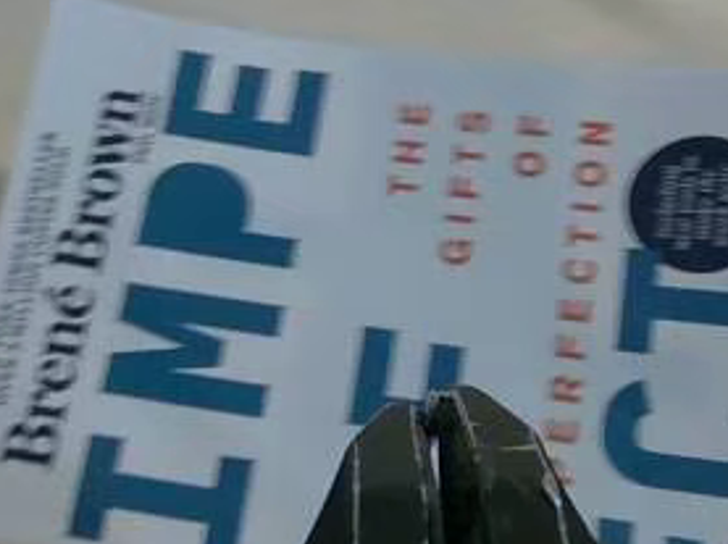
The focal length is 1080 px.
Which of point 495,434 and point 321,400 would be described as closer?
point 495,434

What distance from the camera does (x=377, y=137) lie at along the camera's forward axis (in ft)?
0.879

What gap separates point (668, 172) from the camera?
265 mm

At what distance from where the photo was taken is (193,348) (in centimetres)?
24.9

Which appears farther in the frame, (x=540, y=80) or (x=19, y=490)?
(x=540, y=80)

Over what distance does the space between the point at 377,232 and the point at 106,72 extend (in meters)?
0.083

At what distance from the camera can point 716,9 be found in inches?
17.37

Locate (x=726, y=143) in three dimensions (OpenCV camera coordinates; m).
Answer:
(0.090, -0.032, 0.266)

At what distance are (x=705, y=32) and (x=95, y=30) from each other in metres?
0.251

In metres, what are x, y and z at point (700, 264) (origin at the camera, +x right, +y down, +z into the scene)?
(0.081, -0.002, 0.257)

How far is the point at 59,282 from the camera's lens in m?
0.255

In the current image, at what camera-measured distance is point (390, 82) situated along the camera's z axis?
0.899 feet

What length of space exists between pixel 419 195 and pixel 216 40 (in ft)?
0.226

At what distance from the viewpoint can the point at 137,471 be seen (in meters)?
0.239

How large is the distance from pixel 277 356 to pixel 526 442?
16.3cm

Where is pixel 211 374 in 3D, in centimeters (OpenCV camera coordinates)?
(-3.6, 2.4, 24.7)

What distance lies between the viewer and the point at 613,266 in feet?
0.836

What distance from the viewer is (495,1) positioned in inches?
16.51

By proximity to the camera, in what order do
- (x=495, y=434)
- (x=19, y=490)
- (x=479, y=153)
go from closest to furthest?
(x=495, y=434)
(x=19, y=490)
(x=479, y=153)

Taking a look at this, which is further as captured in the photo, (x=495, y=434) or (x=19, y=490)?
(x=19, y=490)

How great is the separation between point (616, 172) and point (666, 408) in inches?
2.34

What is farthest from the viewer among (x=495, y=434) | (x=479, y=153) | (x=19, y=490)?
(x=479, y=153)
